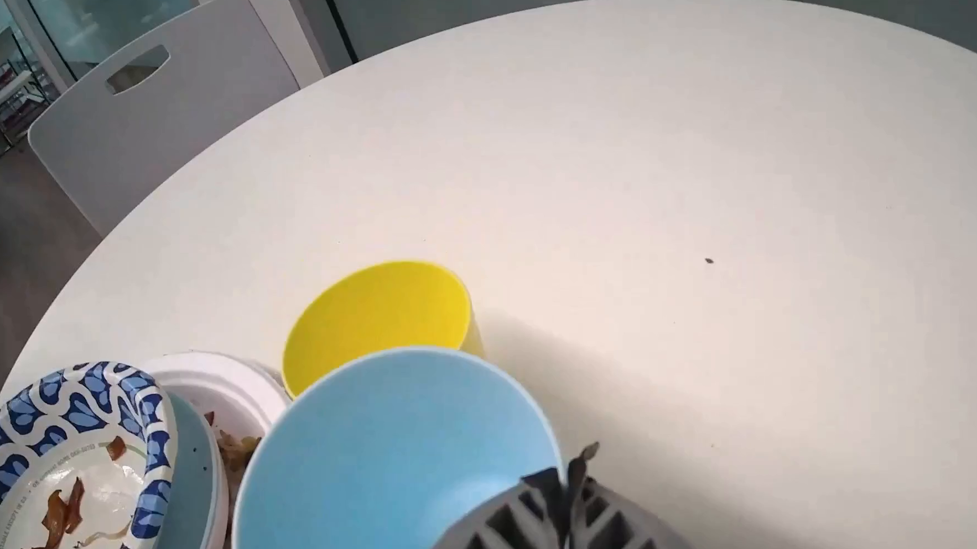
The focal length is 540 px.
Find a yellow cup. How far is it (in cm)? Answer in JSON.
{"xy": [384, 306], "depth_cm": 22.9}
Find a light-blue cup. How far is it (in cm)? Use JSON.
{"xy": [404, 439], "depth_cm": 16.7}
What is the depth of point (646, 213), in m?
0.346
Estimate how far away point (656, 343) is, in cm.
28.1
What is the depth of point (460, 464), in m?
0.176
